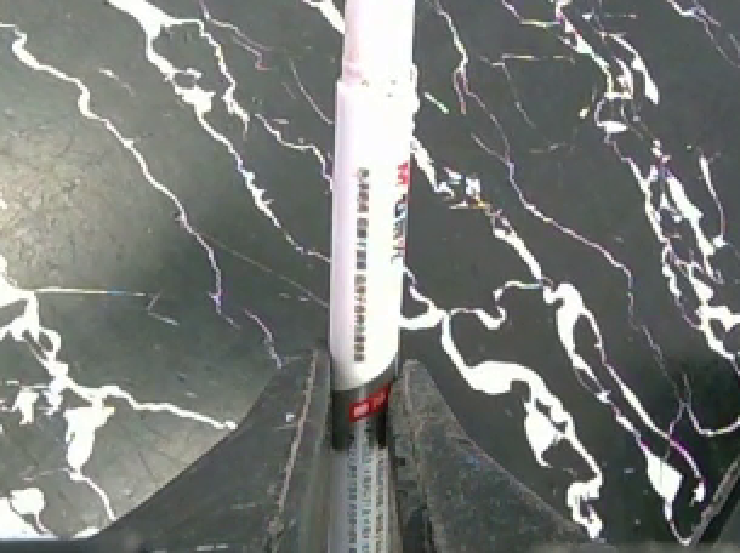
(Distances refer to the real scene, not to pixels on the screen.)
The segment joining the spot at pixel 408,251 and the spot at pixel 168,161 has a length of 8.8 centimeters.
The depth of the spot at pixel 168,161 is 29.3 centimeters.
From the lens, the spot at pixel 576,219 is about 37.4 centimeters away.
Between the spot at pixel 680,377 and the spot at pixel 222,529, the object deeper in the scene is the spot at pixel 680,377.
The actual distance between the spot at pixel 576,219 and the spot at pixel 222,529 is close to 30.9 centimeters.
The spot at pixel 680,377 lies at a distance from the spot at pixel 624,452 of about 4.5 centimeters.
The distance from the camera to the spot at pixel 624,452 is 36.0 centimeters.
